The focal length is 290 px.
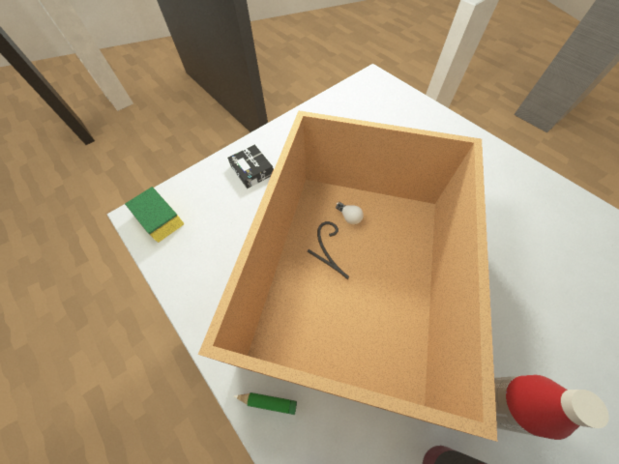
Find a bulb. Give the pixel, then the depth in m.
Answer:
(350,213), 0.543 m

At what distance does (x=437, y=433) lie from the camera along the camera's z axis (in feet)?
1.326

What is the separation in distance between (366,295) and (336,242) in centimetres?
11.5

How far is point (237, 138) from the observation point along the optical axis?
1.617 metres

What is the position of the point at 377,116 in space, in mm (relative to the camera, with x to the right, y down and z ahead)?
(174, -295, 729)

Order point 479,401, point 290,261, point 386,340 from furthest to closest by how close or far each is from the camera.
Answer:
point 290,261 → point 386,340 → point 479,401

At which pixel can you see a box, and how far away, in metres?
(250, 165), 0.617 metres

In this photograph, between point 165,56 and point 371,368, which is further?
point 165,56

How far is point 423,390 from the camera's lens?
1.405 ft

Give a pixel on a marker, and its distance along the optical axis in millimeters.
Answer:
(268, 402), 411 millimeters

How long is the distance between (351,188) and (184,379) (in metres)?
0.922

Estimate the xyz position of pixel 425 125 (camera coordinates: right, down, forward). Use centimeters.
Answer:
(28.7, -26.6, 71.1)

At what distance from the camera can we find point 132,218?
1.937ft

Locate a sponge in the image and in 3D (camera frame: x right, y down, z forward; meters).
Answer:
(155, 214), at (-0.295, -0.034, 0.546)

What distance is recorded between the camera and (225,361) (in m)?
0.299

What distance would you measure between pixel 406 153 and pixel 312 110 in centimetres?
34.6

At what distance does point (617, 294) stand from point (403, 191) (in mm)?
401

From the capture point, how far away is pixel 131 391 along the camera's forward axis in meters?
1.009

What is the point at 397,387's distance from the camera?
43.1cm

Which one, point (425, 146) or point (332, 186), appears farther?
point (332, 186)

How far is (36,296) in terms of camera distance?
3.894 feet
